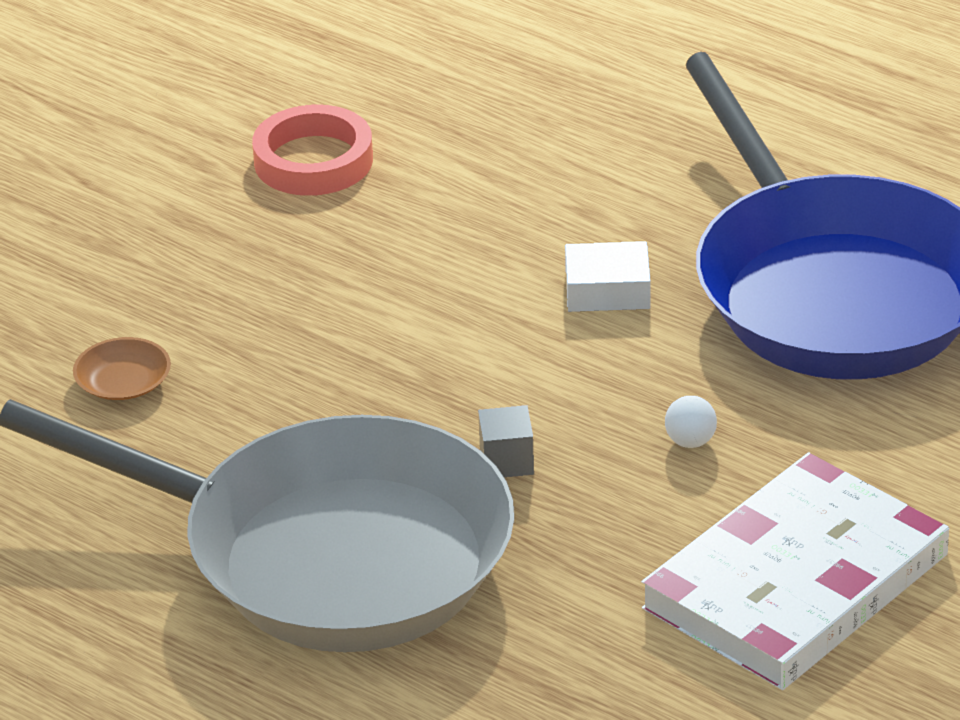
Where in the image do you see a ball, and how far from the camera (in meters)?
[690,421], 2.656 meters

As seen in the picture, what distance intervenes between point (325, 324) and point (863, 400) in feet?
1.441

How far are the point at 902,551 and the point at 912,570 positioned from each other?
1.6 centimetres

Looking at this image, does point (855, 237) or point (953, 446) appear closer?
point (953, 446)

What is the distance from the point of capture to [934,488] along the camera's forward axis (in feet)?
8.646

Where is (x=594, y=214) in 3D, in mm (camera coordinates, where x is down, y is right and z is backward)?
(-122, 96, -2928)

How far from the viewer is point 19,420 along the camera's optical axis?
2.628m

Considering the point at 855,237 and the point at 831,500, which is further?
the point at 855,237

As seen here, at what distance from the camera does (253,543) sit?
2606mm

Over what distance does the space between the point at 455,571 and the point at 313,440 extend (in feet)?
0.539

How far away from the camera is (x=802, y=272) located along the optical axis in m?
2.848

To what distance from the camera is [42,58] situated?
3.145 meters

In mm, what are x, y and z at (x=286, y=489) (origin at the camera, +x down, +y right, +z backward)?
(98, -147, -2648)

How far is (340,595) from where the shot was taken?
2557mm

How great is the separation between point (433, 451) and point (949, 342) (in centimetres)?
42.9

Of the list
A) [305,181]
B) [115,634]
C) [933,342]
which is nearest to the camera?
[115,634]

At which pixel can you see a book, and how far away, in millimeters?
[795,569], 2529 millimeters

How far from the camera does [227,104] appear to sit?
307.7 centimetres

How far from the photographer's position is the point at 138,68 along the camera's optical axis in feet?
10.259
